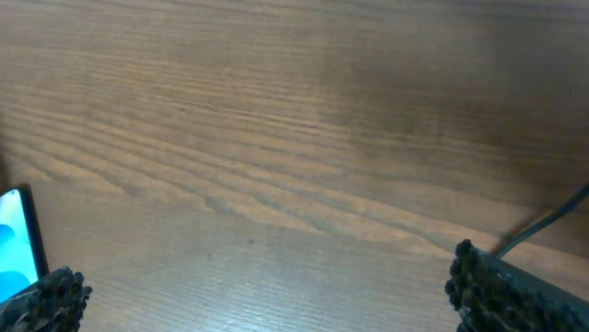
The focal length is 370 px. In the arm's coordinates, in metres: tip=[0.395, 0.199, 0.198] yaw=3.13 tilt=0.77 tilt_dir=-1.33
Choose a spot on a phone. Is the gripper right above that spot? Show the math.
Phone: at (7, 260)
Going straight down, the gripper lands at: (314, 279)
Offset right in the image ≈ -0.285 m
Offset up in the image ≈ 0.014 m
Image right, in the arm's axes = (cos(yaw), sin(yaw)) = (cos(3.13), sin(3.13)) = (-1.000, 0.012)
Image up, in the arm's axes = (-sin(yaw), cos(yaw)) = (-0.012, -1.000)
Move = offset right * image right + offset up * image up = -0.285 * (-1.000, 0.012) + 0.014 * (-0.012, -1.000) = (0.285, -0.017) m
New position = tip + move = (0.395, 0.199) + (0.285, -0.017) = (0.680, 0.182) m
Distance to move = sqrt(0.285^2 + (-0.017)^2) = 0.286 m
Lined up (within 0.02 m)? 0.286 >= 0.02, so no
